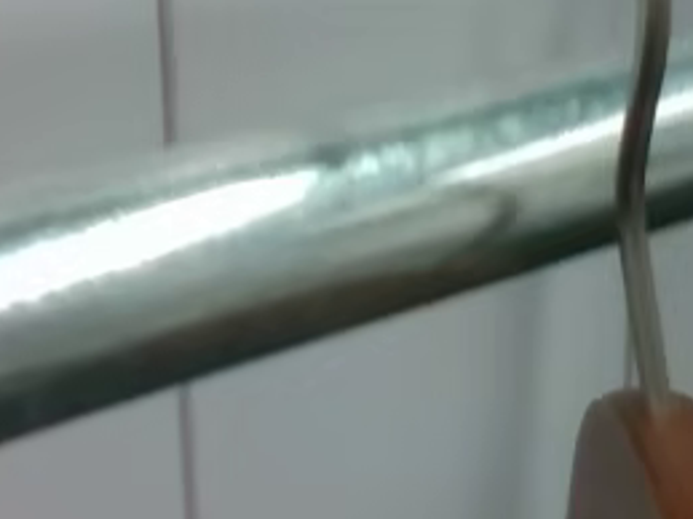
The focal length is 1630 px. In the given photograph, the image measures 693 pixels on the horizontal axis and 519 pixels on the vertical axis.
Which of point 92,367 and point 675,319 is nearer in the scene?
point 92,367

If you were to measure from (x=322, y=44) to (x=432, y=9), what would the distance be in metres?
0.08

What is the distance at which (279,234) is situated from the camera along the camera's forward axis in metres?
0.18

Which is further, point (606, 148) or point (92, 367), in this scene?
point (606, 148)

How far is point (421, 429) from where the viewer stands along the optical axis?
1.06 meters

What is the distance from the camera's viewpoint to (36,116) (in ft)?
2.69

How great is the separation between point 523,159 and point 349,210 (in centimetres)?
2.6

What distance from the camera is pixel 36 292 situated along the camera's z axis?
16.1 cm

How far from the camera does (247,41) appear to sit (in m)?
0.89

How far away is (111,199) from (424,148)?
0.04 m

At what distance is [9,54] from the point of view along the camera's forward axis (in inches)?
31.52

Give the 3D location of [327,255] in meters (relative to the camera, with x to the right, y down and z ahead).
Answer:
(-0.002, 0.000, 0.181)

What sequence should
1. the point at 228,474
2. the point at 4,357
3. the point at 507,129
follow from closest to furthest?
the point at 4,357 < the point at 507,129 < the point at 228,474

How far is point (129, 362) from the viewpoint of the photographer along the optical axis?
0.17m

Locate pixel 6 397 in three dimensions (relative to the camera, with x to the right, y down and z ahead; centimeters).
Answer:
(-3.3, 1.3, 15.9)

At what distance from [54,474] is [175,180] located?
0.73 metres

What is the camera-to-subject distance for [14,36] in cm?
80.0

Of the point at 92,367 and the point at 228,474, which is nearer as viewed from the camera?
the point at 92,367

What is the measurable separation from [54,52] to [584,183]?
2.117 ft

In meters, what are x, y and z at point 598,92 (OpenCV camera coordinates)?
(0.032, -0.021, 0.207)

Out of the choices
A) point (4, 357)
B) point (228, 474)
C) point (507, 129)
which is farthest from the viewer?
point (228, 474)

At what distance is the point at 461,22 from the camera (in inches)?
38.75

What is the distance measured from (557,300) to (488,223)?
92.8cm
